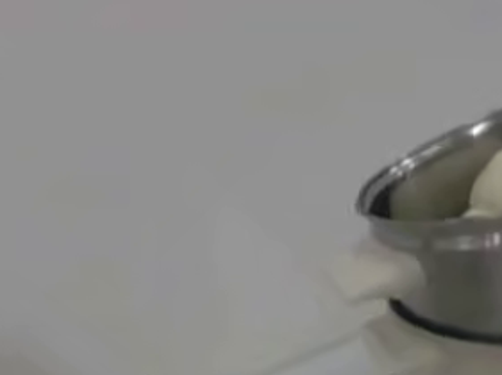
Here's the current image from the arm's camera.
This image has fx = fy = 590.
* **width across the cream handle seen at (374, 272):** 1.8 in
